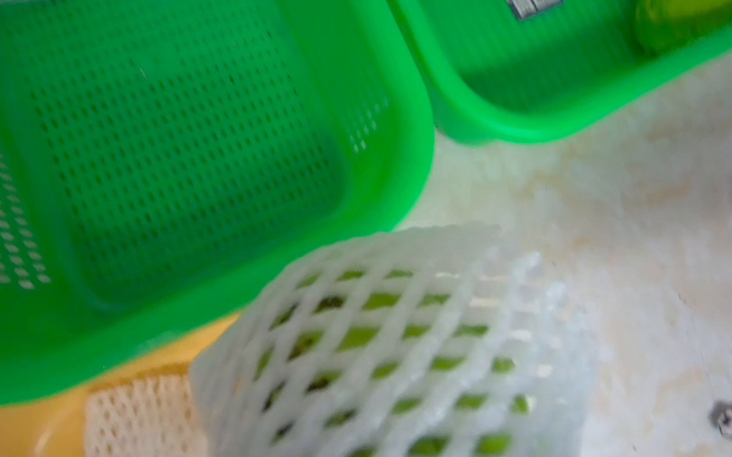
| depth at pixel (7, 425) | 0.212 m |
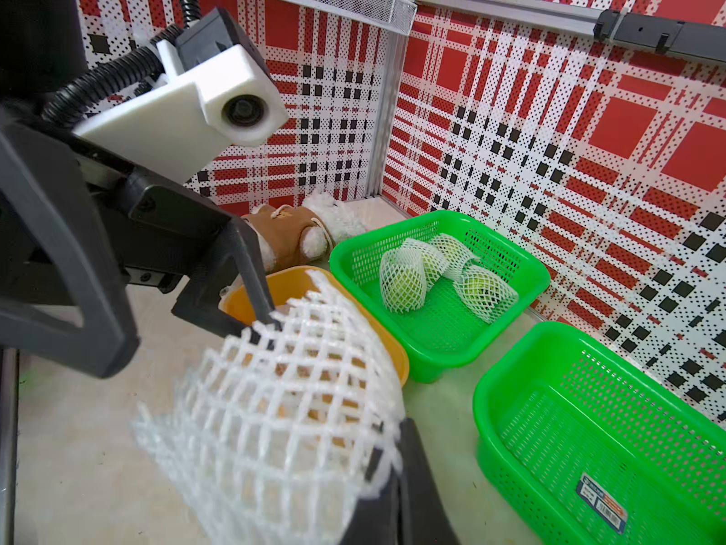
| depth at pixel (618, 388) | 0.398 m |
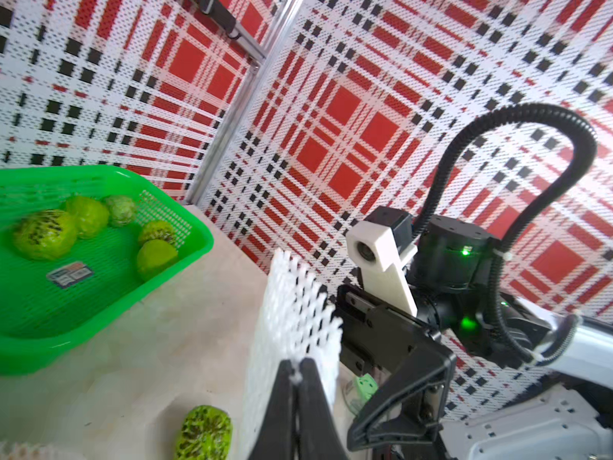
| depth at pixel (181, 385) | 0.380 m |
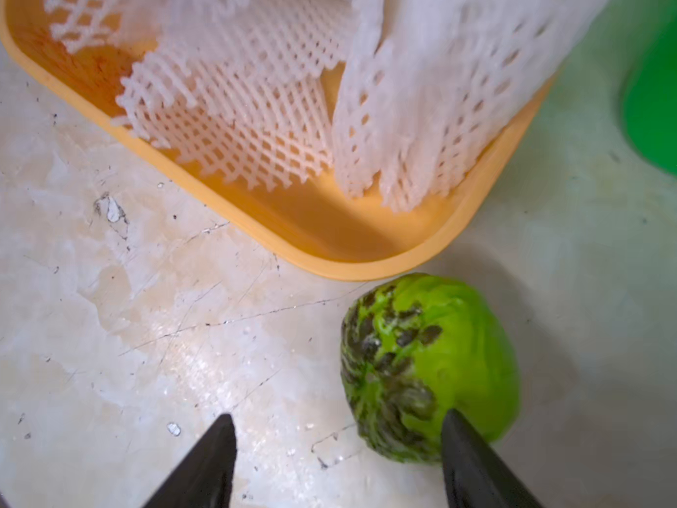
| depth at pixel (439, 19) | 0.098 m |
